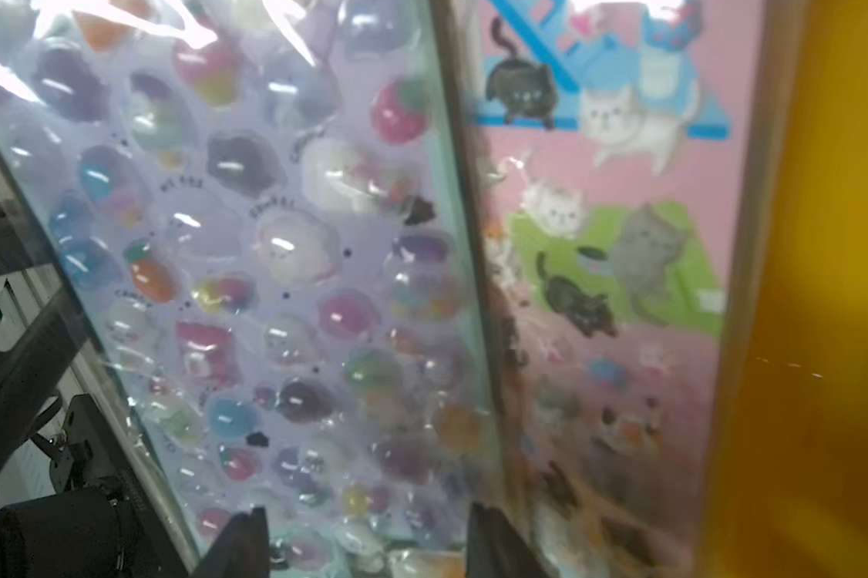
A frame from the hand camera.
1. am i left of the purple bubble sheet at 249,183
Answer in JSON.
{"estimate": false}
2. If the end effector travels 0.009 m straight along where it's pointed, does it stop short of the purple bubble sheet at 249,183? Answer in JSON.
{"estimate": true}
